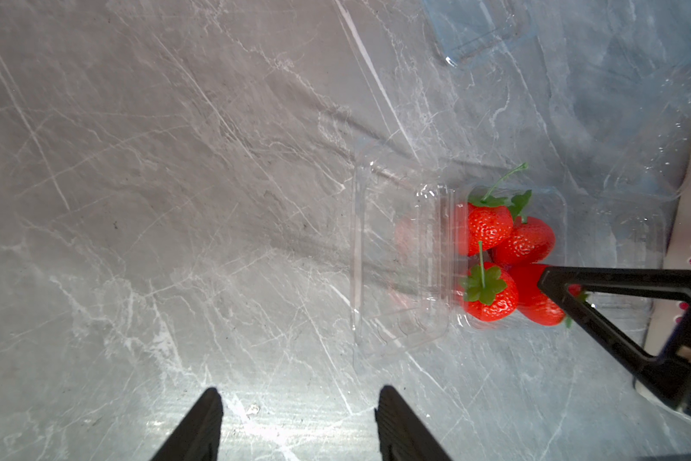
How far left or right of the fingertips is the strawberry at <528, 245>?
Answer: 16.6 cm right.
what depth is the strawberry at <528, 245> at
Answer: 21.4 cm.
